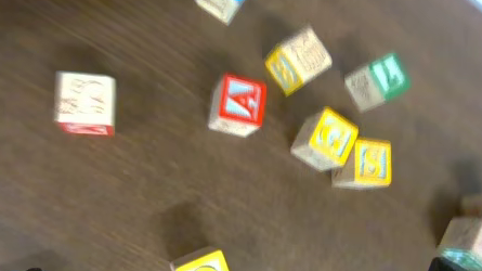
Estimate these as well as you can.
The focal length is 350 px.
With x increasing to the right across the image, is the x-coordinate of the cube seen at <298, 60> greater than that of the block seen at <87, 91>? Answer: yes
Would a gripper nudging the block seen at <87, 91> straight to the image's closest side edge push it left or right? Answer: left
